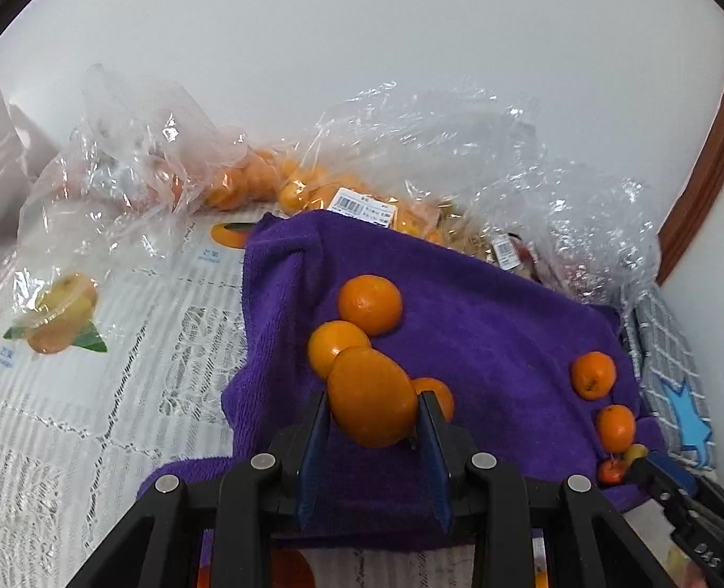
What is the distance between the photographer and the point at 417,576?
0.11 metres

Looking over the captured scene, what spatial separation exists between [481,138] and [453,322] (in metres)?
0.23

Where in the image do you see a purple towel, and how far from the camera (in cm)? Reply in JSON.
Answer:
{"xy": [488, 331], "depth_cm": 25.2}

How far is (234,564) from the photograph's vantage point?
0.04 m

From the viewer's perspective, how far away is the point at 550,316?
0.926 feet

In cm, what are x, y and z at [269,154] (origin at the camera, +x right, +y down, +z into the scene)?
(-9.4, -14.3, 30.0)

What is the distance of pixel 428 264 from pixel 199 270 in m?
0.18

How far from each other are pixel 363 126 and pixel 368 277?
18.9 cm

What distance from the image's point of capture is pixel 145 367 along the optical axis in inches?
5.60

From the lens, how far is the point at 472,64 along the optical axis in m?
0.30

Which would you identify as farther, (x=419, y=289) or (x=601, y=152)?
(x=601, y=152)

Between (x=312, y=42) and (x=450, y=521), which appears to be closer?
(x=450, y=521)

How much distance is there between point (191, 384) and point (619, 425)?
0.949 ft

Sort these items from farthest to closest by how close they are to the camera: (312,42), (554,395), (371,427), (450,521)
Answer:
(312,42) > (554,395) > (371,427) > (450,521)

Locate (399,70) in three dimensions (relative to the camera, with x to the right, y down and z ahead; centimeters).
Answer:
(4.0, -25.4, 30.3)

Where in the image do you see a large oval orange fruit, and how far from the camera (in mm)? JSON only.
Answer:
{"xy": [372, 397], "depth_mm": 105}

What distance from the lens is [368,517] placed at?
0.316ft

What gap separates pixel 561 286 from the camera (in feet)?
1.06

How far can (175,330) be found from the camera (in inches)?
6.57
